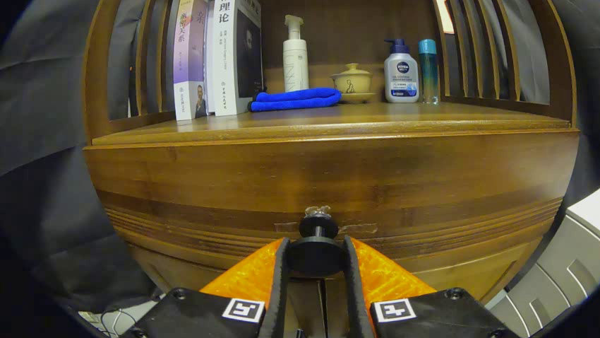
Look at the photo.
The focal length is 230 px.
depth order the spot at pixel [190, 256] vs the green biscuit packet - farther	Not in the image.
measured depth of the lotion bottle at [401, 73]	14 inches.
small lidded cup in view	Yes.
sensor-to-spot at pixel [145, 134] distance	7 inches.
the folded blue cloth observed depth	13 inches.
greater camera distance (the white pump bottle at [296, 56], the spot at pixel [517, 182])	The white pump bottle at [296, 56].
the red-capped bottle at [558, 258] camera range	Can't see any red-capped bottle.
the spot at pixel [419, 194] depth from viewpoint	6 inches.
